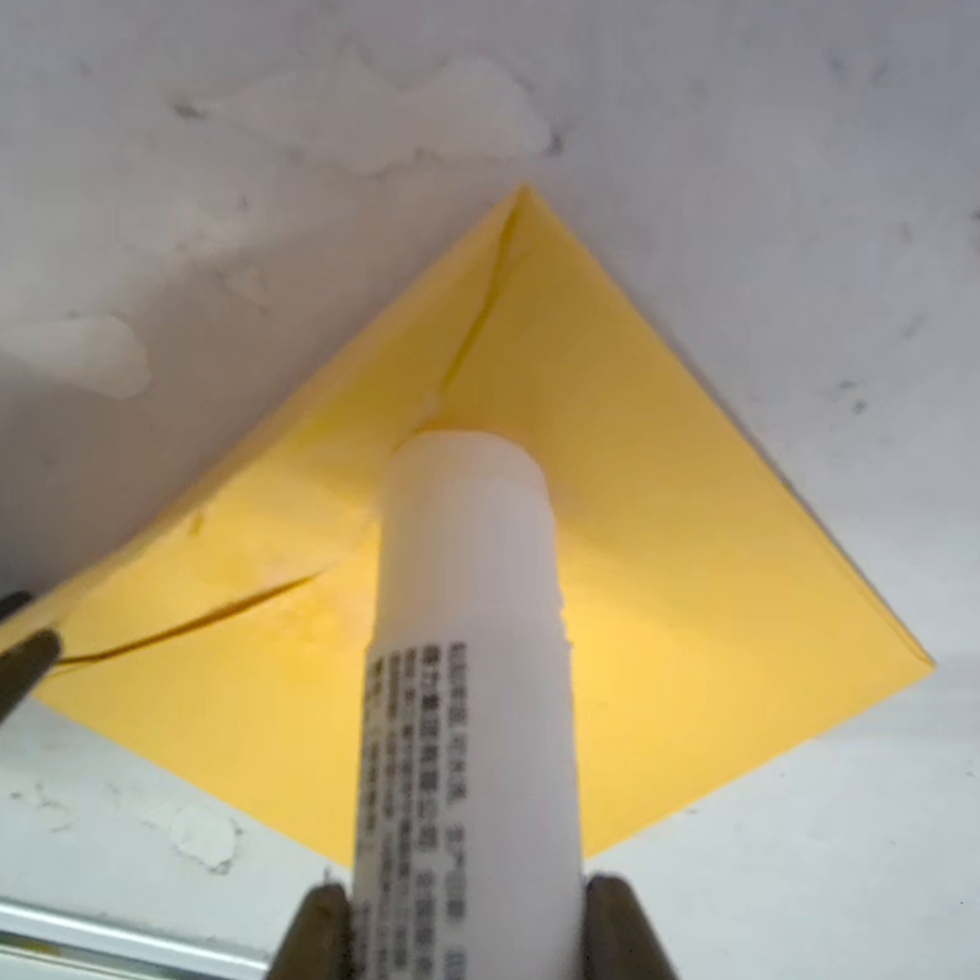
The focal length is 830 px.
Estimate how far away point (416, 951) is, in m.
0.076
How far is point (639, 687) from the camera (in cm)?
13.8
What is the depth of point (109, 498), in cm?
11.5
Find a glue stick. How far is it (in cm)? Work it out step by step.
Pixel: (464, 629)
Opposite edges: (356, 821), (579, 821)
Apparent span = 579 − 356 = 223 px
Physical span ≈ 2.3 cm
Distance = focal length × physical span / apparent span = 830 × 2.3 / 223 = 8.6 cm
